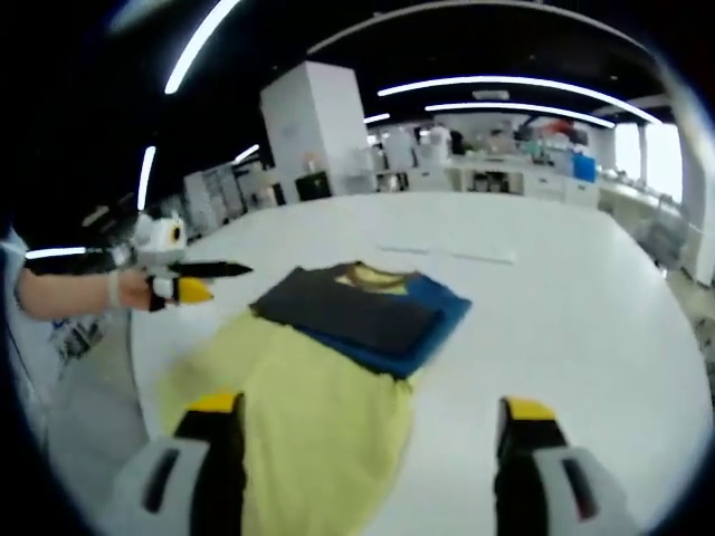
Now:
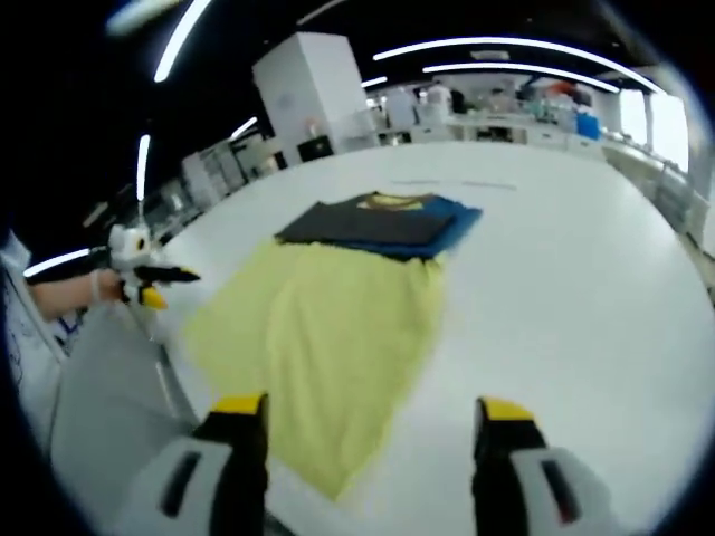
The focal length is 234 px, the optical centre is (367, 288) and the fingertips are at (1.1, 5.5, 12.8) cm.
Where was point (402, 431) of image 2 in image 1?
out of view
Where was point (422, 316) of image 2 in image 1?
[383, 451]
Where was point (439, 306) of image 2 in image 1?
[404, 436]
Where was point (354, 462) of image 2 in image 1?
out of view
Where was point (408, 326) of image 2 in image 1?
[367, 459]
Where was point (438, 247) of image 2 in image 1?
[414, 361]
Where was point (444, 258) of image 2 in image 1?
[418, 377]
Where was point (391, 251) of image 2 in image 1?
[363, 359]
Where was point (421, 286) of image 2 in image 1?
[388, 413]
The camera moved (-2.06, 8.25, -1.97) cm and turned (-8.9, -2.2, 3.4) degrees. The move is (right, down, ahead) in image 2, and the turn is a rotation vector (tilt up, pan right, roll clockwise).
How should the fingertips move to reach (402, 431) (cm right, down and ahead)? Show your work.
Same point in image 1: out of view, so can't triangulate
Depth ~ 13.5 cm
Right of the camera ~ 2.4 cm
Down from the camera ~ 9.6 cm
From the fingertips = (right, down, depth) - fingertips = (2.4, 9.6, 13.5) - (1.1, 5.5, 12.8) = (1.3, 4.1, 0.7) cm
If I closed now, would that point be between the fingertips? no
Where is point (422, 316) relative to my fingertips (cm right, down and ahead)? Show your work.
Same point in image 1: (383, 451)
Lens distortion: too large to triangulate
Depth ~ 19.5 cm
Right of the camera = (x - centre x) * depth / focal length = (422 - 367) * 19.5 / 234 = 4.6 cm
Down from the camera = (y - centre y) * depth / focal length = (316 - 288) * 19.5 / 234 = 2.3 cm
From the fingertips = (right, down, depth) - fingertips = (4.6, 2.3, 19.5) - (1.1, 5.5, 12.8) = (3.5, -3.2, 6.7) cm
If I closed now, would that point be between the fingertips? no
